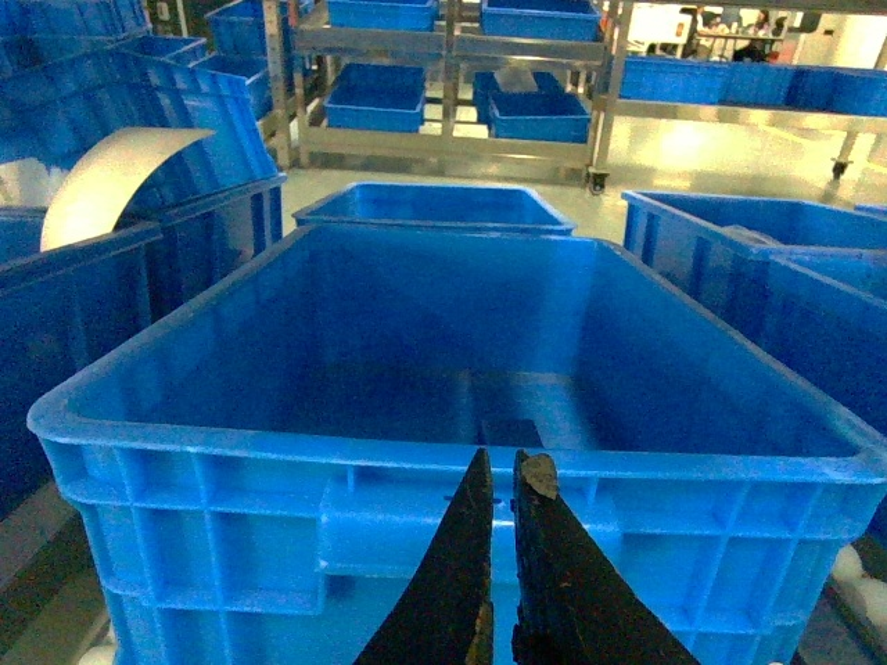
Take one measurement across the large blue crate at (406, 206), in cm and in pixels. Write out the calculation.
Physical size ≈ 31.7 cm
Endpoints: (317, 203), (558, 212)
Apparent size = √((558 − 317)² + (212 − 203)²) = 241 px
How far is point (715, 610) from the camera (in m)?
0.221
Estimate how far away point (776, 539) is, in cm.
20.6
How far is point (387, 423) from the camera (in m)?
0.527
